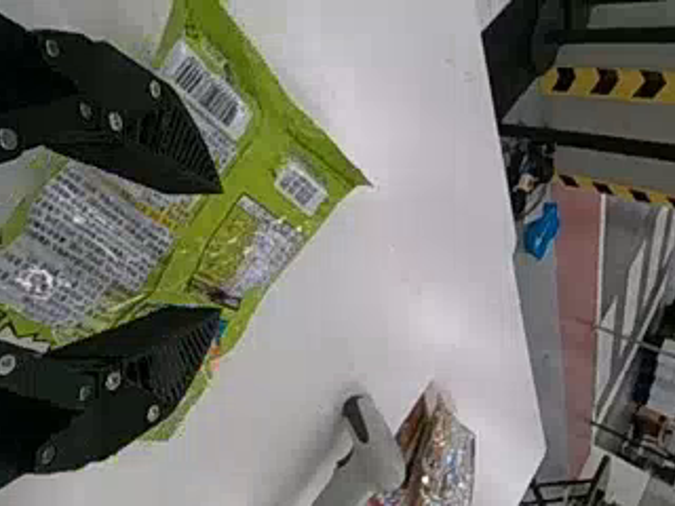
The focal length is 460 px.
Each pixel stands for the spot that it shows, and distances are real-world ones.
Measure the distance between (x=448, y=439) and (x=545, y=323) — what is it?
3.222 metres

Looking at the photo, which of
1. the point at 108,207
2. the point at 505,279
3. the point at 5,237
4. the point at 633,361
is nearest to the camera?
the point at 5,237

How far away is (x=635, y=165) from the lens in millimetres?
2196

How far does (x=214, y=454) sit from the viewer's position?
38.4 centimetres

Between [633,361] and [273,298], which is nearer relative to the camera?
[273,298]

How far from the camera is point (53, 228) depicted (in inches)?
9.88

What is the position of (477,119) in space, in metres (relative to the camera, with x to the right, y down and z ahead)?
(0.160, -0.153, 0.511)

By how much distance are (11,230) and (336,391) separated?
332 mm

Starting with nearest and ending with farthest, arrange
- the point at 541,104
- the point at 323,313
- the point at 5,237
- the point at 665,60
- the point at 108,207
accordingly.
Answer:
the point at 5,237 → the point at 108,207 → the point at 323,313 → the point at 665,60 → the point at 541,104

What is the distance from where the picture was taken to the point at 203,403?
361mm

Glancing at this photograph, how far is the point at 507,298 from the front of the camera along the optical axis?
0.848 meters

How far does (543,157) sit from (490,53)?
0.790 m

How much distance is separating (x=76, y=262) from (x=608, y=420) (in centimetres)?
911.1

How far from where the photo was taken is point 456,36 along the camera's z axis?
0.440 metres

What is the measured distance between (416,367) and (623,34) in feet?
6.414

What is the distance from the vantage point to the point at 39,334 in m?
0.261

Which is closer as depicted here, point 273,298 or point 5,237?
point 5,237

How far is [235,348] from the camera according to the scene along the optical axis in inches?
14.51

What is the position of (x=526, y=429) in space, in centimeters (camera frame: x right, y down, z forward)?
(52.5, 49.1, 124.1)

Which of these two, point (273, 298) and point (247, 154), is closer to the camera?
point (247, 154)

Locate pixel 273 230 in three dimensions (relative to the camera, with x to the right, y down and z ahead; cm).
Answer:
(-4.8, -1.7, 34.8)

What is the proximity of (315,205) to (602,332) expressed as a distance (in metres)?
5.813

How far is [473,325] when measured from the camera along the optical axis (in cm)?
76.7
